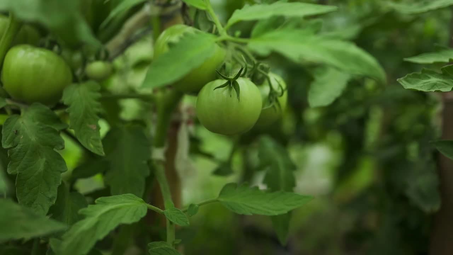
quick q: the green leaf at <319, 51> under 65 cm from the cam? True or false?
true
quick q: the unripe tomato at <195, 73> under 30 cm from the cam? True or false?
false
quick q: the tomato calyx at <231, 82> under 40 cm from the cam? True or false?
false
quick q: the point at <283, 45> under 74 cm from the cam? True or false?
true
